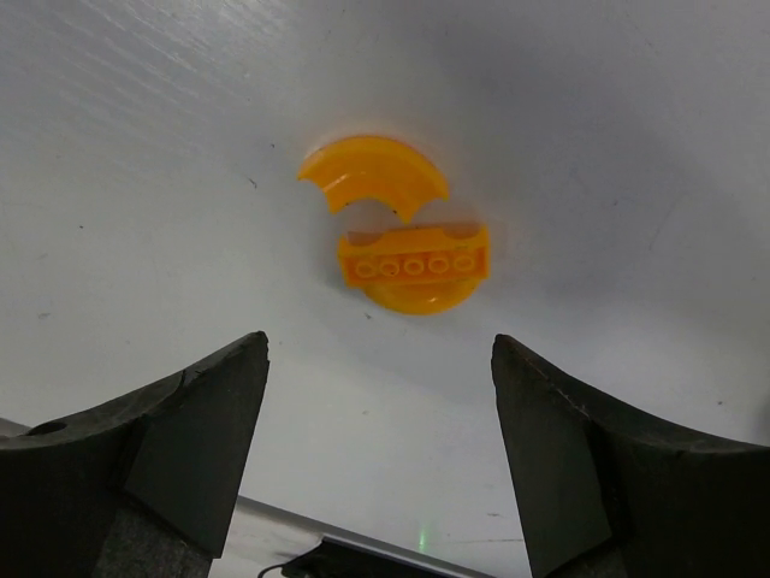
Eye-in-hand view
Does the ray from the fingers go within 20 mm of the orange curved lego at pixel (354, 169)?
No.
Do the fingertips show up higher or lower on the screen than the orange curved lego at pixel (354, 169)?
Lower.
